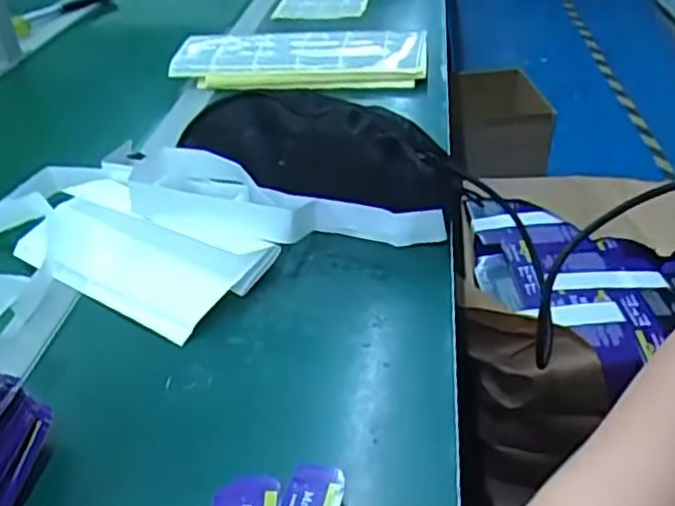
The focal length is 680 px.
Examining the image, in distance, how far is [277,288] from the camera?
1.773 ft

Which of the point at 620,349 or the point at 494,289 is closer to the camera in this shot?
the point at 620,349

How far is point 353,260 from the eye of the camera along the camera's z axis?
56.4 centimetres

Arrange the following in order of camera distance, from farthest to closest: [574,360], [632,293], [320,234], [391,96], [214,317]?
[391,96] > [632,293] > [574,360] > [320,234] > [214,317]

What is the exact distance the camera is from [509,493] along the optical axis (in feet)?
2.73

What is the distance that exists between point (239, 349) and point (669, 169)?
2.37 meters

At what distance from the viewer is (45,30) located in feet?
3.61

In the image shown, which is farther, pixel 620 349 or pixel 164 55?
pixel 164 55

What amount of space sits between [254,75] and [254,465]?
2.001ft

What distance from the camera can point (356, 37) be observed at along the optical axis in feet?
3.19

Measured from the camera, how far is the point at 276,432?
41.7 cm

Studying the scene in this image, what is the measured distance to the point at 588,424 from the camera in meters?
0.74

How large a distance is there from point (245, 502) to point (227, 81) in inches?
25.20

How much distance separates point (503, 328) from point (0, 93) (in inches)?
30.58

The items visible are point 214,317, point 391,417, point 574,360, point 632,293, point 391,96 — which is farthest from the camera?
point 391,96

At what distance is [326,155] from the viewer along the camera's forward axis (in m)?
0.60

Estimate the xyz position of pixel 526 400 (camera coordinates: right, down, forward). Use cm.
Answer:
(19.9, 15.5, 71.2)

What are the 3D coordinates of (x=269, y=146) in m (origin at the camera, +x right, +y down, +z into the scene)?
(-0.064, -0.100, 0.635)

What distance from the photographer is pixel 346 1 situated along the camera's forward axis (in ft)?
3.99

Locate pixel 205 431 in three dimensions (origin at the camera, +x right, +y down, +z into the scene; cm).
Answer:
(-8.4, 11.3, 42.8)

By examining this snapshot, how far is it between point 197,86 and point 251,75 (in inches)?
3.08

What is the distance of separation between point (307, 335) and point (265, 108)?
23.0 cm

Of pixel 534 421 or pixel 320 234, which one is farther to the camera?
pixel 534 421
